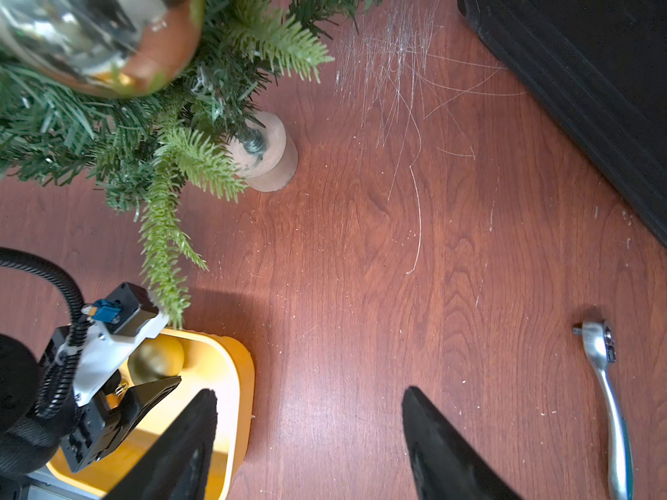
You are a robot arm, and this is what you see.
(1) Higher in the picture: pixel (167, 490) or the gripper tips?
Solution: The gripper tips.
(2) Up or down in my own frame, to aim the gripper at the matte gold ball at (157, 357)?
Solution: Down.
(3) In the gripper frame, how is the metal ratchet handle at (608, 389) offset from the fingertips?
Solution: Right 0.251 m / down 0.120 m / forward 0.101 m.
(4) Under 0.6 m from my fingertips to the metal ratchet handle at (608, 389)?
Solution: Yes.
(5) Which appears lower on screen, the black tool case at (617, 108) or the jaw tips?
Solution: The jaw tips.
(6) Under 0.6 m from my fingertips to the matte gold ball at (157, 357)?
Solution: Yes.
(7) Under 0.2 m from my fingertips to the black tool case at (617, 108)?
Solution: No.
